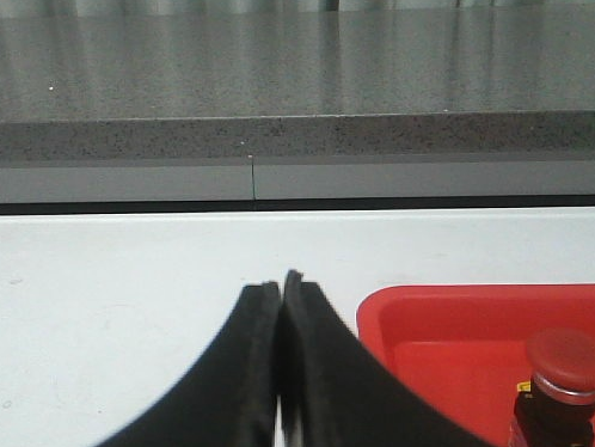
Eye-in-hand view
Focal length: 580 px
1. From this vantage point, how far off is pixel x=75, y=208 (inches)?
22.9 in
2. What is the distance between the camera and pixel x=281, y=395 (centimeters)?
10.8 cm
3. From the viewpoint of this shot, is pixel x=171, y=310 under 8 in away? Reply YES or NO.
NO
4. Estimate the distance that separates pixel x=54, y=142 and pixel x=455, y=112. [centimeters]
36.5 cm
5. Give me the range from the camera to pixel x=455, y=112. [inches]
20.3 in
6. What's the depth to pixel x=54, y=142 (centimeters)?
53.4 cm
